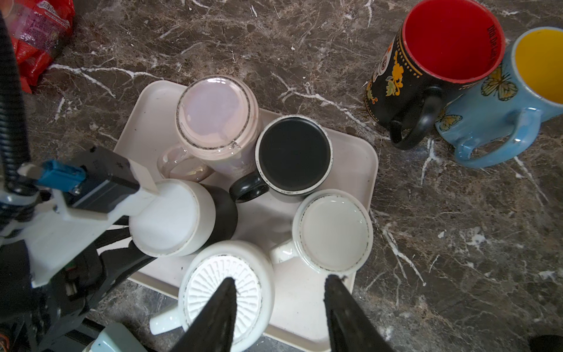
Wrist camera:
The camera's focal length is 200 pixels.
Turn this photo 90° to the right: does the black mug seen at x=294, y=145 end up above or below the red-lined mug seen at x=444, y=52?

Above

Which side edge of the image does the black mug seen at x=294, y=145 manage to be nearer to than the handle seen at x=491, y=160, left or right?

Left

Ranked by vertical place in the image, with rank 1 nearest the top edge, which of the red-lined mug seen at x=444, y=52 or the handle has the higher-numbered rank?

The handle

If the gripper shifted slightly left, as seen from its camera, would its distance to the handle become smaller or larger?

Larger

